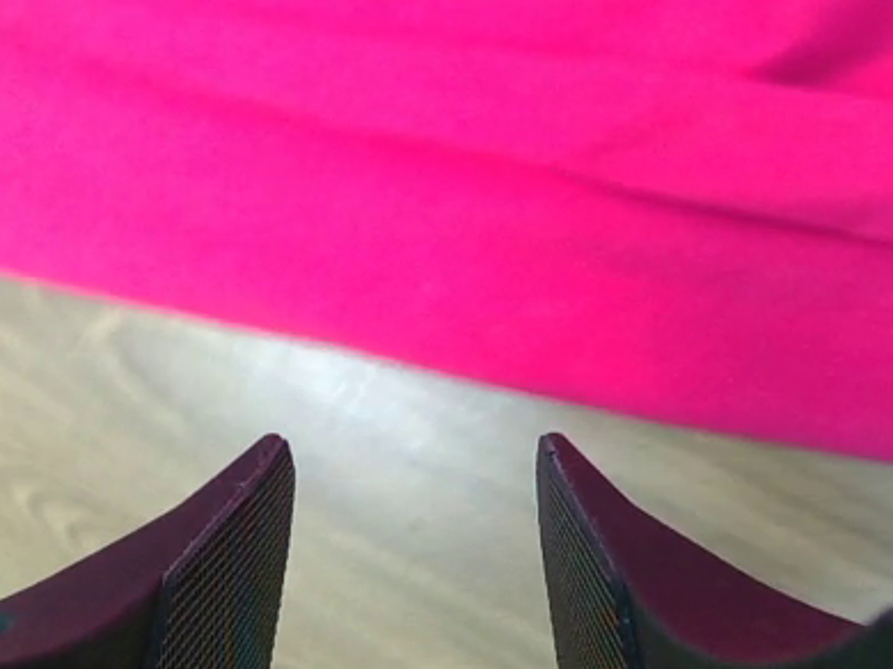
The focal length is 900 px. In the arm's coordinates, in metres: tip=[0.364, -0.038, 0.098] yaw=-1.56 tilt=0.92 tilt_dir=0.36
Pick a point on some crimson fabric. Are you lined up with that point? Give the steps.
Crimson fabric: at (717, 104)
Where the gripper would land if lowered vertically: (557, 405)
Offset right in the image ≈ 0.041 m
Offset up in the image ≈ 0.069 m
Image right, in the arm's axes = (cos(yaw), sin(yaw)) = (cos(-1.56), sin(-1.56)) = (0.011, -1.000)
Image up, in the arm's axes = (-sin(yaw), cos(yaw)) = (1.000, 0.011)
Move = offset right × image right + offset up × image up = 0.041 × (0.011, -1.000) + 0.069 × (1.000, 0.011) = (0.069, -0.040) m
Goal = tip + move = (0.364, -0.038) + (0.069, -0.040) = (0.433, -0.078) m
Distance to move = √(0.069² + (-0.040)²) = 0.080 m
Lined up (within 0.02 m)? 0.080 ≥ 0.02, so no
